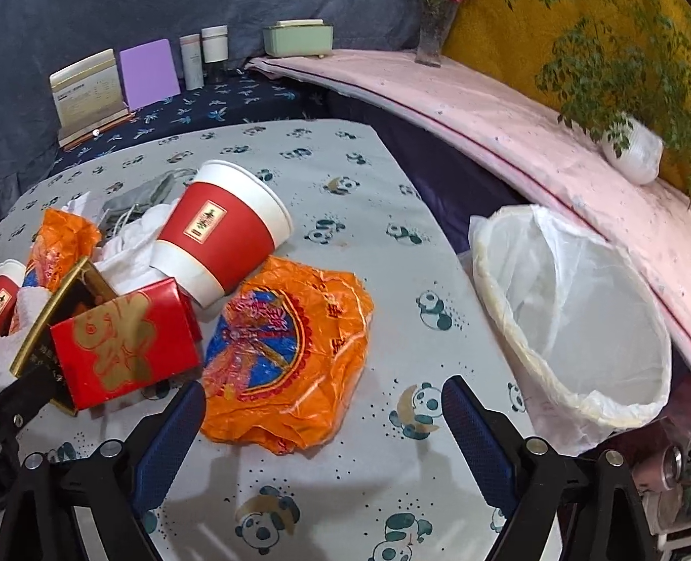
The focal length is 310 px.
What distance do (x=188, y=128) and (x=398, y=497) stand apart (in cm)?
70.7

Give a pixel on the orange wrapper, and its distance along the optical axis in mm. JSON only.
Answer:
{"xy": [293, 353], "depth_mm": 156}

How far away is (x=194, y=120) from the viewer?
1.831ft

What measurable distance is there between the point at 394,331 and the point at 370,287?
3.9 centimetres

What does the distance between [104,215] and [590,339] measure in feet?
1.888

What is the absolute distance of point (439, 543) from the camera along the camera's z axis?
4.39 inches

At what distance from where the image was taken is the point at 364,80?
1.685 feet

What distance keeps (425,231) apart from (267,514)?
9.61 inches

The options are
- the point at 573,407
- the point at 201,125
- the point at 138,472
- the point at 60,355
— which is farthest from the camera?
the point at 201,125

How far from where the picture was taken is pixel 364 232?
26.0cm

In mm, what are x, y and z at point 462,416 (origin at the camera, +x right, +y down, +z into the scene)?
(39, 44, 92)

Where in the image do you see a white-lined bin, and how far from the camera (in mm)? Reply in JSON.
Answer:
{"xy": [570, 323], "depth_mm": 334}

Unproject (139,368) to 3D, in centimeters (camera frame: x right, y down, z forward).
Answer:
(-11.6, 4.8, 14.4)

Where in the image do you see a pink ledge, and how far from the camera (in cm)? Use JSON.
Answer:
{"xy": [499, 110], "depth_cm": 53.4}

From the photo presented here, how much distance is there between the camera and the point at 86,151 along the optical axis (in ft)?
1.582

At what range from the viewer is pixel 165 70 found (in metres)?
0.663

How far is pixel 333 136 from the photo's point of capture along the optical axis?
0.405m

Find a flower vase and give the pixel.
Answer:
[435, 23]

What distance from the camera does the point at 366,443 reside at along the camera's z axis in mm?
149

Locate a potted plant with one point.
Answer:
[627,94]

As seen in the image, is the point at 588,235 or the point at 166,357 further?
the point at 588,235

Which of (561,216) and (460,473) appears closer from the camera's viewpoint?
(460,473)
